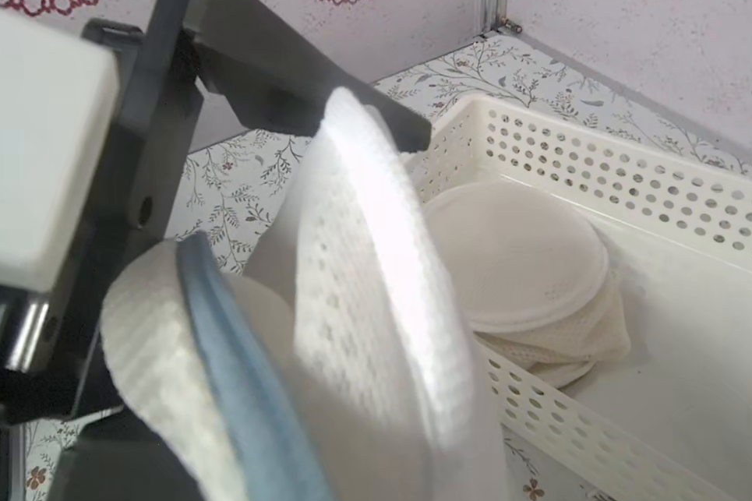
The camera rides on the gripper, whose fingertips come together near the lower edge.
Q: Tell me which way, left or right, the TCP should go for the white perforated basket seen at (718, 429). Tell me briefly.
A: Right, judging by the image.
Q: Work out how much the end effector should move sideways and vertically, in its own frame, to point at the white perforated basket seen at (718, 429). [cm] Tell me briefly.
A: Move 23.9 centimetres to the right and 21.1 centimetres down.
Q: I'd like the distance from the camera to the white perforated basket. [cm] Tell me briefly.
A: Its depth is about 35.9 centimetres.
